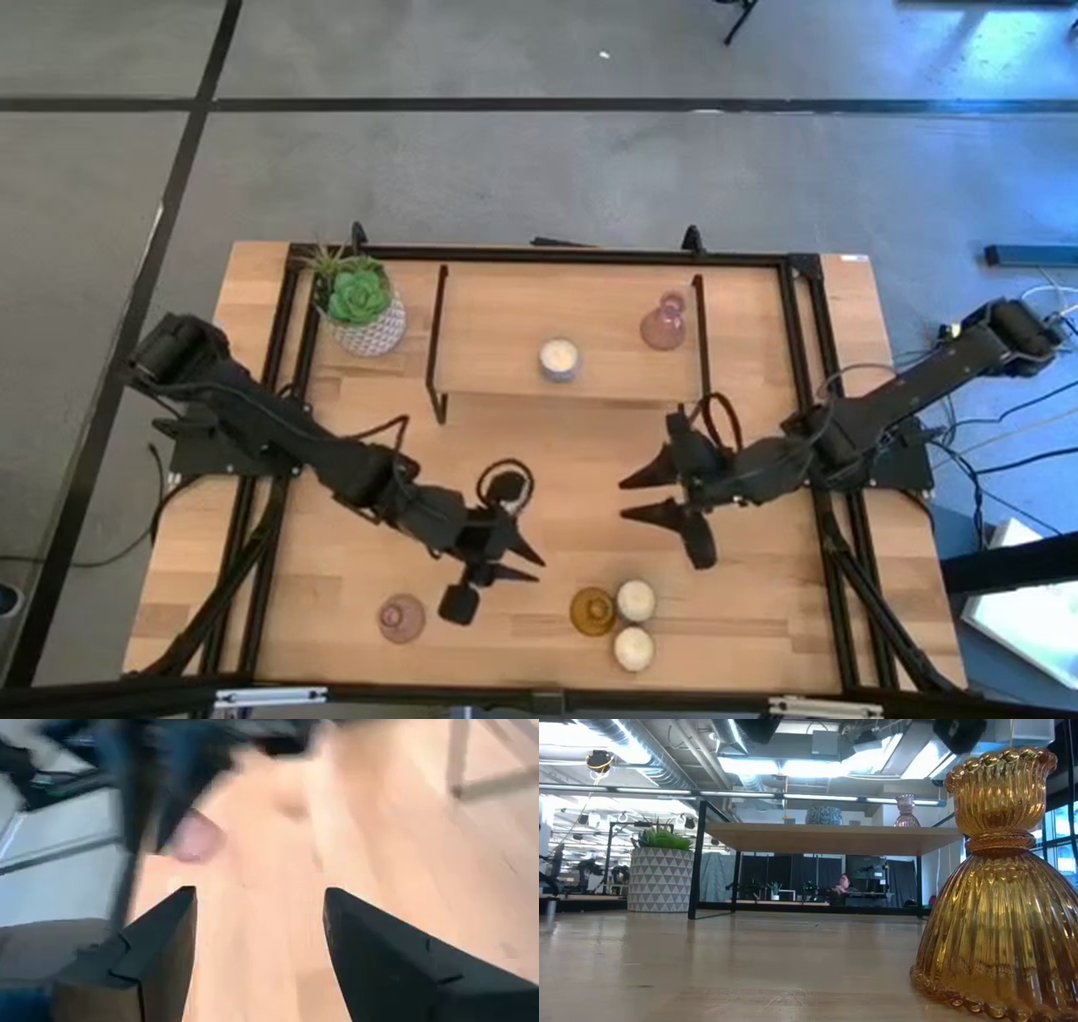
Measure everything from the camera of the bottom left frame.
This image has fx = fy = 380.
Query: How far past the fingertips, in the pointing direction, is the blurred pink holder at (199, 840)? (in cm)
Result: 36.8 centimeters.
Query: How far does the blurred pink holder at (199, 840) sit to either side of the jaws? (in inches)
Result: Left: 2.0 inches.
